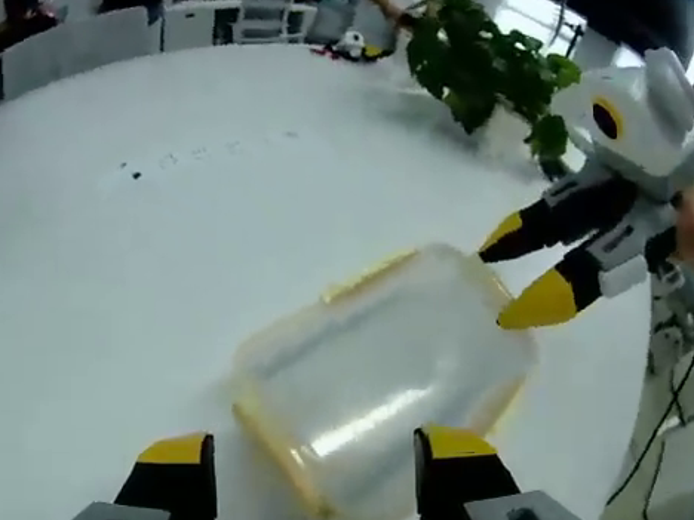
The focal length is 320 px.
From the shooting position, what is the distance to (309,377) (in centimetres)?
19.5

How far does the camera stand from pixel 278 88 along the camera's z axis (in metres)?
0.502

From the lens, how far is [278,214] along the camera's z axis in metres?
0.288

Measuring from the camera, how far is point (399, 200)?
14.07 inches

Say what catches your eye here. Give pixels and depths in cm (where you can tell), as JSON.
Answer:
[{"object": "clear plastic food container", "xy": [383, 377]}, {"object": "white round table", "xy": [86, 273], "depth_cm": 19.0}, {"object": "green potted plant", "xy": [487, 65], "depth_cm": 40.3}]

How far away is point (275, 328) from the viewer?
212 mm

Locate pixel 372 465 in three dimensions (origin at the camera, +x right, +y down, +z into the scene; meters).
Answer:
(0.020, 0.129, 0.168)

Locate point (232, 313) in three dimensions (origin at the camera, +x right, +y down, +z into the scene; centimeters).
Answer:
(-8.2, 3.7, 21.2)

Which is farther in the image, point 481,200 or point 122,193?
point 481,200

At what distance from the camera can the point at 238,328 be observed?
0.206 meters

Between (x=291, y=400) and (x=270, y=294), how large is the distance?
3.30 inches

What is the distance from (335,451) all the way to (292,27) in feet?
9.788

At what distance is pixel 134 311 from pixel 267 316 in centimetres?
10.1

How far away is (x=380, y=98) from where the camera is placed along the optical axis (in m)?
0.593

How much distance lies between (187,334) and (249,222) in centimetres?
11.8

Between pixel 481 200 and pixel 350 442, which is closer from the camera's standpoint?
pixel 350 442

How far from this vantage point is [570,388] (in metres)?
0.259

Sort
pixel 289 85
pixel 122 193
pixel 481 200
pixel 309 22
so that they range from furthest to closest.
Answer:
1. pixel 309 22
2. pixel 289 85
3. pixel 481 200
4. pixel 122 193
